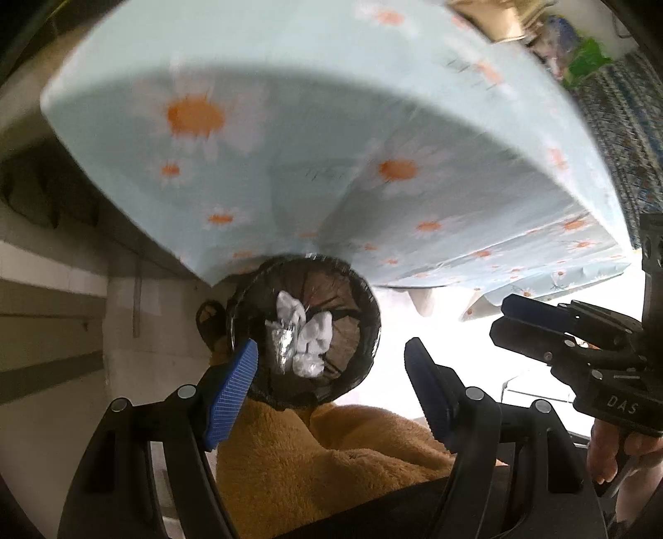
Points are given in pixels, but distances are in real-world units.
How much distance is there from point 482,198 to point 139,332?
39.95 inches

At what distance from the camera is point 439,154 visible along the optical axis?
10.9 centimetres

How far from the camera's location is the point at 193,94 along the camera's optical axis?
6.6cm

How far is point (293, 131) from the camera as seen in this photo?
0.098 meters

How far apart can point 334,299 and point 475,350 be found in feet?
3.525

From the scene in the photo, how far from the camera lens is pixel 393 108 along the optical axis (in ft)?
0.264

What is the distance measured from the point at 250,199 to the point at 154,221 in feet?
0.307

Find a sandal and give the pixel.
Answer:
(206, 323)

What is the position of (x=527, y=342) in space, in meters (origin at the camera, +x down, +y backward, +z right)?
(0.035, -0.106, 0.106)

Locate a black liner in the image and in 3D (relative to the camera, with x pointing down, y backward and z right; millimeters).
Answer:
(364, 307), at (51, -437, 56)

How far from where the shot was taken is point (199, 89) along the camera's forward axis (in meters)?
0.064

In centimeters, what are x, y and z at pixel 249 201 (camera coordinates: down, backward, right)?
(-5.5, -17.4, -6.1)

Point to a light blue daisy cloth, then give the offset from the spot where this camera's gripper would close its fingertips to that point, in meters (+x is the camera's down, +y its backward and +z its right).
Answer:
(331, 145), offset (-0.097, 0.022, 0.000)

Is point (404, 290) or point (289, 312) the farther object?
point (404, 290)

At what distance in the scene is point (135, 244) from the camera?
33.4cm

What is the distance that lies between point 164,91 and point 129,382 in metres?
1.039

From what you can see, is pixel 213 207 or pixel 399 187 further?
pixel 213 207

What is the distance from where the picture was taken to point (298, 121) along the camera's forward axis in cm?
9.1

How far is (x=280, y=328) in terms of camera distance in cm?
43.3

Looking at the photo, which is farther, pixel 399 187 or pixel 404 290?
pixel 404 290
